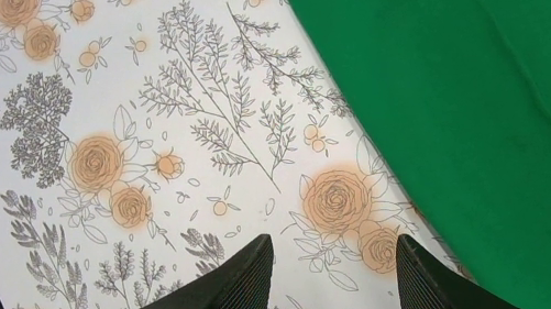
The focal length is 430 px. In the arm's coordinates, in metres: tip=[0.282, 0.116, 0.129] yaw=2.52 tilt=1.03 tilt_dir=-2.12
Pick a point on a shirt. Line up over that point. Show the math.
Shirt: pixel (513, 86)
Going straight down, the gripper lands at: (361, 249)
Offset right in the image ≈ 0.093 m
Offset up in the image ≈ 0.096 m
Image right, in the arm's axes = (cos(yaw), sin(yaw)) = (cos(2.52), sin(2.52)) = (-0.813, 0.582)
Image up, in the arm's axes = (-sin(yaw), cos(yaw)) = (-0.582, -0.813)
Move = offset right × image right + offset up × image up = 0.093 × (-0.813, 0.582) + 0.096 × (-0.582, -0.813) = (-0.131, -0.024) m
Target = tip + move = (0.282, 0.116) + (-0.131, -0.024) = (0.151, 0.092) m
Distance to move = √((-0.131)² + (-0.024)²) = 0.133 m
Lined up before moving (within 0.02 m)? 0.133 ≥ 0.02, so no
